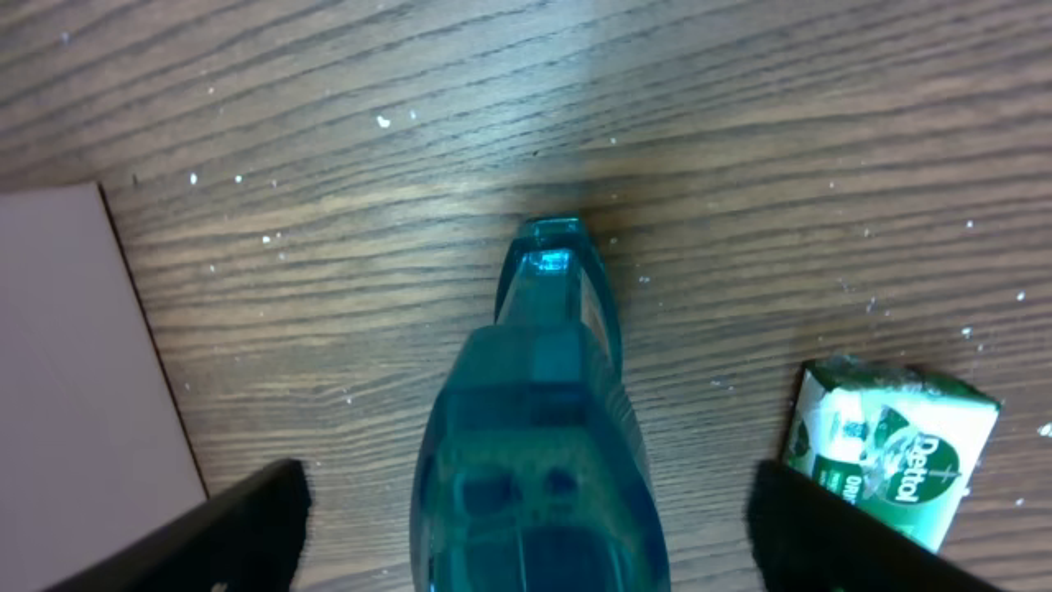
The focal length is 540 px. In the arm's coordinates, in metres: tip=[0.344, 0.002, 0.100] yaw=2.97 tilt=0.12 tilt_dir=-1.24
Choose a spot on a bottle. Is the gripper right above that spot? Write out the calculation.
Bottle: pixel (535, 512)
Spot straight below the gripper: (539, 294)
Offset right in the picture ≈ 0.004 m
Offset up in the picture ≈ 0.018 m (as if seen from straight overhead; perspective puts the point's pixel below the landing spot)
Picture right, in the arm's axes = (cos(yaw), sin(yaw)) = (cos(2.97), sin(2.97)) = (-0.985, 0.171)
Picture up, in the arm's axes = (-sin(yaw), cos(yaw)) = (-0.171, -0.985)
Move = offset right * picture right + offset up * picture up = 0.004 * (-0.985, 0.171) + 0.018 * (-0.171, -0.985) = (-0.007, -0.017) m
New position = tip + move = (0.344, 0.002) + (-0.007, -0.017) = (0.337, -0.015) m
Distance to move = sqrt((-0.007)^2 + (-0.017)^2) = 0.018 m
Lined up (within 0.02 m)? 0.018 < 0.02, so yes
